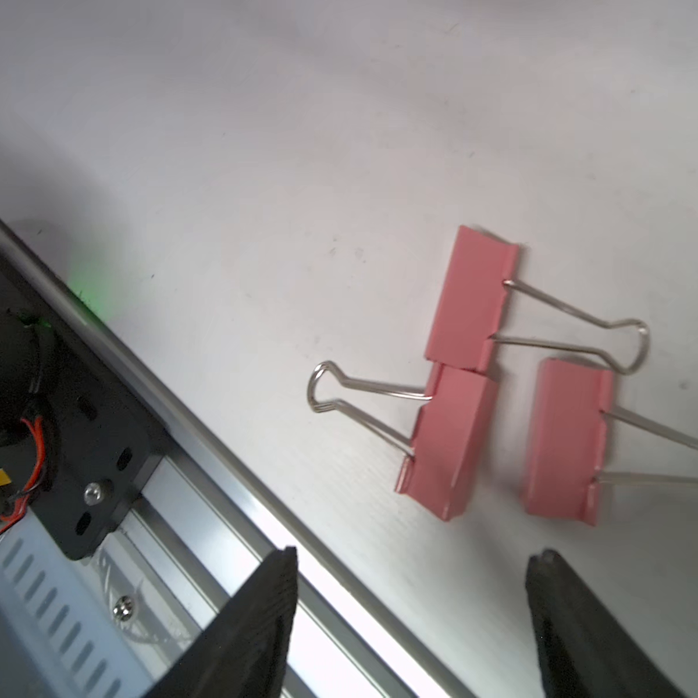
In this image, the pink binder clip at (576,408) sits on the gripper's right.
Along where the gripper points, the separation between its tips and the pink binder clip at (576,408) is 0.052 m.
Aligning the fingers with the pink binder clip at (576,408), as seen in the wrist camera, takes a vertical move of 0.008 m up.
